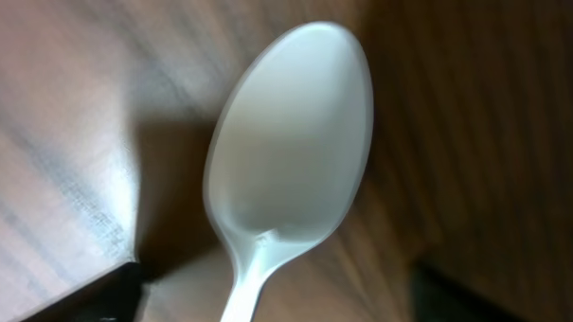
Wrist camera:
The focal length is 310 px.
1. what is distance of the white utensil handle to the camera
(in m) Digits only.
0.103
2. Would you say the white utensil handle is left or right of the gripper?
left
3. Need the left-right offset of the spoon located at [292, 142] wrt the fingertips. (in m)
0.006 right
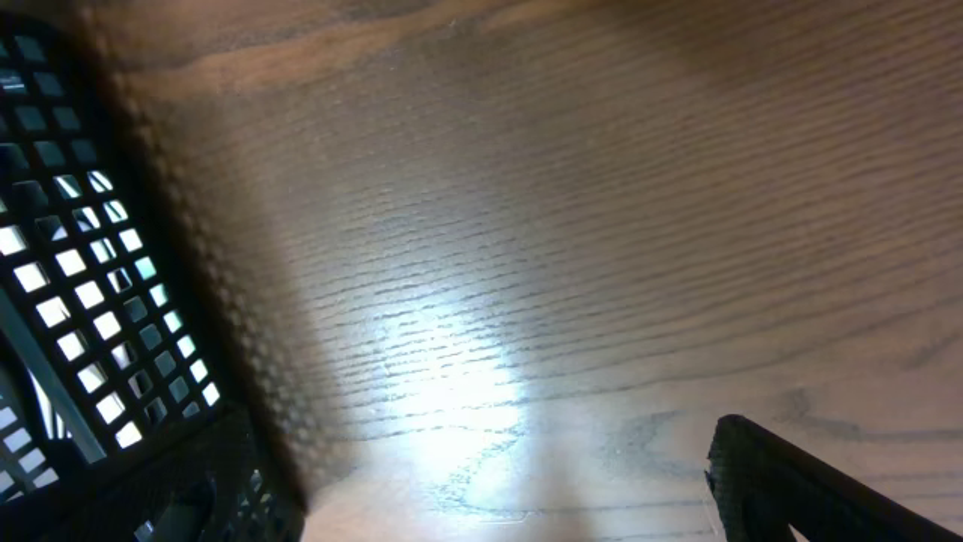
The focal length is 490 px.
4. what is distance of the black basket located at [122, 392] to the camera
(in m) Digits only.
0.169
5. Would you say the black basket is left or right of the gripper?
left
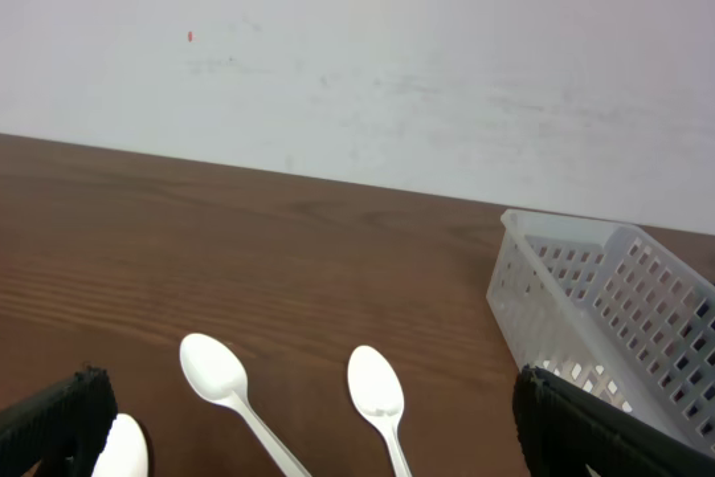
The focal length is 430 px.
6. what is distance of the white basket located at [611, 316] to the camera
(in m) Digits only.
0.390
7. Would you say the spoon located at [372, 378] is left or right of the gripper?
right
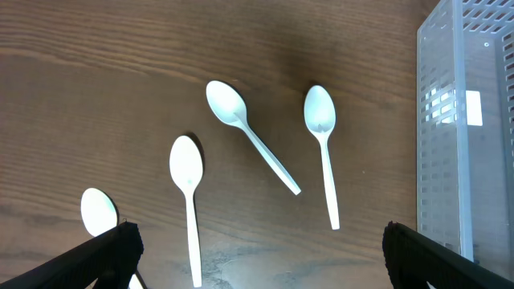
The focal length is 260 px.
8. what is distance of the white utensil handle located at [331, 195] to the camera
(in m) Digits only.
0.304
9. Would you say the white utensil handle located at [331, 195] is left or right of the gripper?
right
